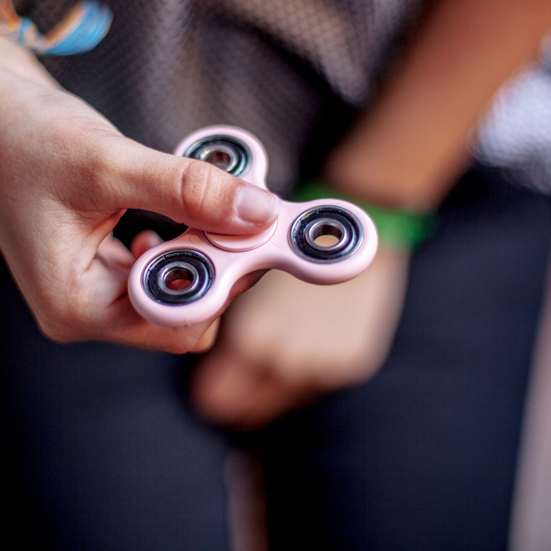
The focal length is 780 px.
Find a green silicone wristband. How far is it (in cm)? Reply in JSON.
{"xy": [384, 219], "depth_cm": 33.9}
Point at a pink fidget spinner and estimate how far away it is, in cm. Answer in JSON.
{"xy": [229, 258], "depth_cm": 22.1}
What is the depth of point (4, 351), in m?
0.32
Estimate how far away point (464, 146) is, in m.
0.35
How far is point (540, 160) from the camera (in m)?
0.35
